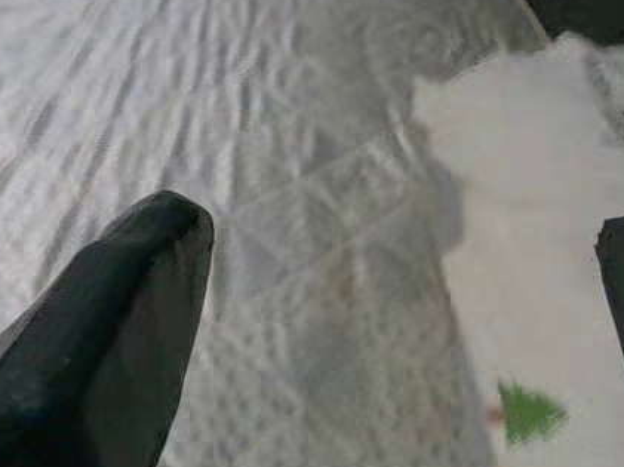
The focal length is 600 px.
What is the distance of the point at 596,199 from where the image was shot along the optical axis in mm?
448

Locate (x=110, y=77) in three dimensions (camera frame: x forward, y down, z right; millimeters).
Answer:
(744, -191, -245)

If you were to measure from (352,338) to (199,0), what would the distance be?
63.1cm

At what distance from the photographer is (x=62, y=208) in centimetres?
58.6

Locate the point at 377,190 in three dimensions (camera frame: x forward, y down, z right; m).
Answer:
(0.657, -0.048, 0.073)

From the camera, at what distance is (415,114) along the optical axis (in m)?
0.69

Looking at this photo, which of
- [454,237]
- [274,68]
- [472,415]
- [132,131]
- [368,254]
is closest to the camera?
[472,415]

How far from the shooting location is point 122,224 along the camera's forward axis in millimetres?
87

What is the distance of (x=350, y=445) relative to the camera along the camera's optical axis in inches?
17.88

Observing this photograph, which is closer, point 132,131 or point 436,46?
point 132,131

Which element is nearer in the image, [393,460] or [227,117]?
[393,460]

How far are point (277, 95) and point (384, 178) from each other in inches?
7.49

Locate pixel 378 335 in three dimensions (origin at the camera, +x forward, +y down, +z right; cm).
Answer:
(52.6, 8.9, 5.9)

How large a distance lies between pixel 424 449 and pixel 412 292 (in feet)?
0.49

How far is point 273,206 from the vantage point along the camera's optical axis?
620 mm

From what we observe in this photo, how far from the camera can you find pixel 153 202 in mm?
95

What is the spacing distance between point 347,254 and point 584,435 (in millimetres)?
284

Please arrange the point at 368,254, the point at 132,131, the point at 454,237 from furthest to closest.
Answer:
the point at 132,131 → the point at 368,254 → the point at 454,237

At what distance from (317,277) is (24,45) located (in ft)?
1.67

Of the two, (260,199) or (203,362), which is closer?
(203,362)

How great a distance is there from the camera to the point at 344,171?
674 millimetres

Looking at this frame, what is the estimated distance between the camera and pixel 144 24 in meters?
0.84

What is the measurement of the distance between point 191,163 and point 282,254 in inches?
6.14
